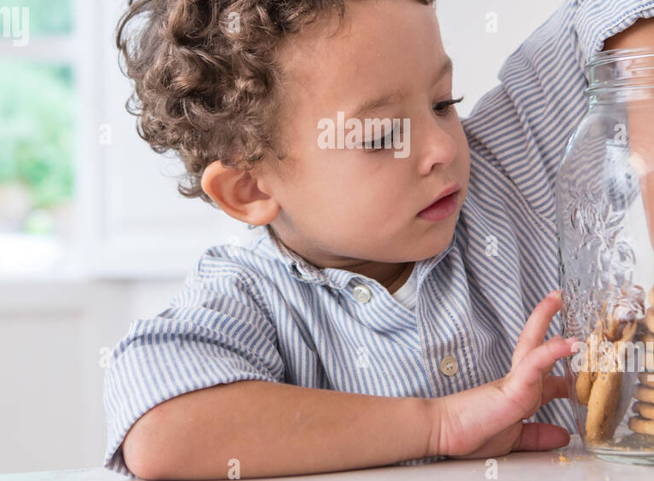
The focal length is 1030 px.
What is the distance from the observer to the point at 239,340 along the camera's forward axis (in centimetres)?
70

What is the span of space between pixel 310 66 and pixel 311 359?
0.70 feet

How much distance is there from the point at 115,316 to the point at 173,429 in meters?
2.01

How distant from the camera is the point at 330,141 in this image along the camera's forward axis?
29.0 inches

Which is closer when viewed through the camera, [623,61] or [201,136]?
[623,61]

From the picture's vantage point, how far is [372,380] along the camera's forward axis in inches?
29.9

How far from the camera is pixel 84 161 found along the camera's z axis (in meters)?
2.50

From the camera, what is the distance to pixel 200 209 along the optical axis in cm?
226

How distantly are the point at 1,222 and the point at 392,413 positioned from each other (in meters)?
2.30

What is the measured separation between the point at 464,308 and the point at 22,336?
2023 millimetres

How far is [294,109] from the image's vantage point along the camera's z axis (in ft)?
2.46

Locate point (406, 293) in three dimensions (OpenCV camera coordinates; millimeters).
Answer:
(60, 40, 780)

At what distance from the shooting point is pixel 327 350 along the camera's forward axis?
2.53ft

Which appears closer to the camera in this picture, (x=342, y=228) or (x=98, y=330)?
(x=342, y=228)

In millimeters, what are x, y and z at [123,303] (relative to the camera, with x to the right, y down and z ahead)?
(-499, 153, 2566)

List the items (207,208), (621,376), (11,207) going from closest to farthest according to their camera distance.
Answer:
1. (621,376)
2. (207,208)
3. (11,207)

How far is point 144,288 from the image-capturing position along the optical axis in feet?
8.22

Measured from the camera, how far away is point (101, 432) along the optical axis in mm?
2629

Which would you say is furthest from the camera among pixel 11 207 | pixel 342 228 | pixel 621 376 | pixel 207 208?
pixel 11 207

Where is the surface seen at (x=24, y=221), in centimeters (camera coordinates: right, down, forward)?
(-80, -5, 275)

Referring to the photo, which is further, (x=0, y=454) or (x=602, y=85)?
(x=0, y=454)

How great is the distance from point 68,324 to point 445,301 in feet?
6.48

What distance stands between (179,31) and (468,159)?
25cm
